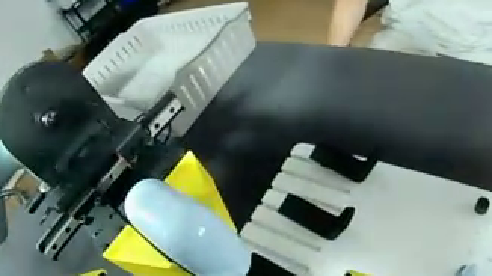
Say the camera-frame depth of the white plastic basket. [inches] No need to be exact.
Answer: 17
